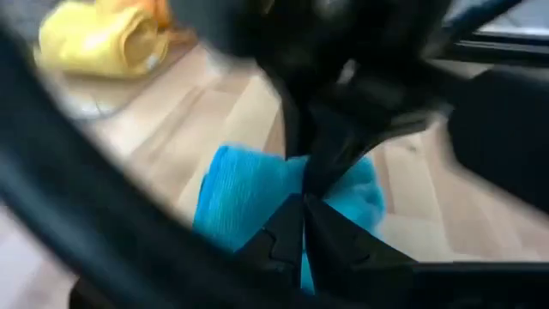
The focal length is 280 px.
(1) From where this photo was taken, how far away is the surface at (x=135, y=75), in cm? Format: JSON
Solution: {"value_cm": 28.9}
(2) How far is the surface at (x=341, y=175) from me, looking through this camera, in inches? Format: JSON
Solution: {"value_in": 5.4}
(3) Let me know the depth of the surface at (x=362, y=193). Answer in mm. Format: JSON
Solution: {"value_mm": 145}
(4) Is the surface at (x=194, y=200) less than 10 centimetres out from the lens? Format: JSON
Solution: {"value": false}
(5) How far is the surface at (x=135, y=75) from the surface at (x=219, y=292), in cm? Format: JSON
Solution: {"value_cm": 30.7}
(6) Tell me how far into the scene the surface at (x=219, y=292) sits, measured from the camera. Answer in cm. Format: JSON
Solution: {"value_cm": 3.6}
